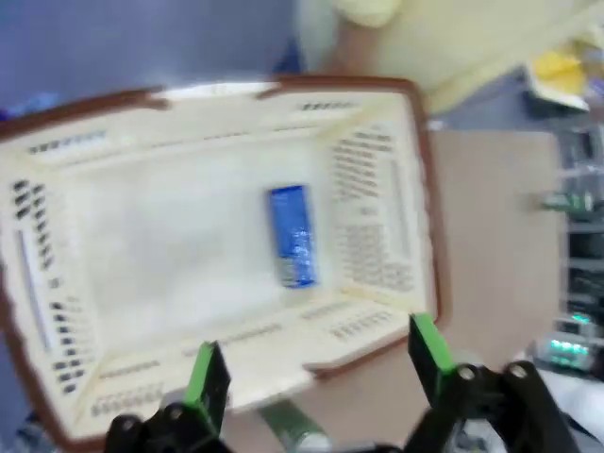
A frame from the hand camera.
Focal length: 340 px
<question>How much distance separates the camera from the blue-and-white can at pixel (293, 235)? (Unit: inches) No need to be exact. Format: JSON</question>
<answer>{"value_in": 18}</answer>
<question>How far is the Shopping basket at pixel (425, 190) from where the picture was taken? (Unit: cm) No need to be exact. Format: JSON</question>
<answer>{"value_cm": 32}</answer>
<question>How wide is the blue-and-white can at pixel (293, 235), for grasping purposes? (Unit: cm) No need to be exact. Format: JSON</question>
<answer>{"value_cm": 6}</answer>
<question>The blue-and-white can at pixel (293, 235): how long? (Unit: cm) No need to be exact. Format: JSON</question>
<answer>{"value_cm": 14}</answer>
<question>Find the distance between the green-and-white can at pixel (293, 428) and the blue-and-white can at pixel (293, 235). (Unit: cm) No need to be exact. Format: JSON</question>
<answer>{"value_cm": 25}</answer>
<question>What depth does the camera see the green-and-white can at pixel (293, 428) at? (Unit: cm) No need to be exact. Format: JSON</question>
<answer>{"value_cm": 37}</answer>
